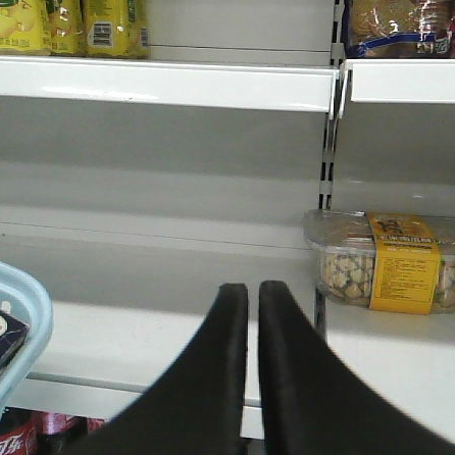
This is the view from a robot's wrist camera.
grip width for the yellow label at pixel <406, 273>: 7.2cm
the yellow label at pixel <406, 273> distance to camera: 60.3cm
